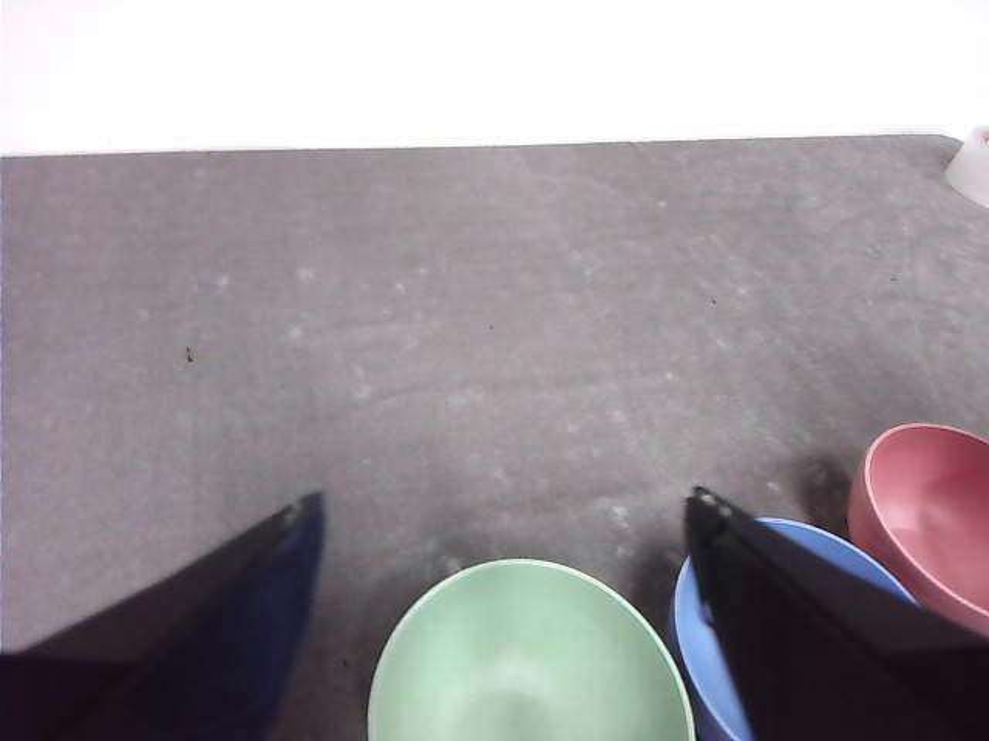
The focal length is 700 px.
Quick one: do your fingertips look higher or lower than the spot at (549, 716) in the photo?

higher

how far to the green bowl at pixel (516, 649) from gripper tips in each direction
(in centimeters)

right: 0.6 / down: 21.1 / forward: 19.9

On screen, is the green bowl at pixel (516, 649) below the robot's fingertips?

yes

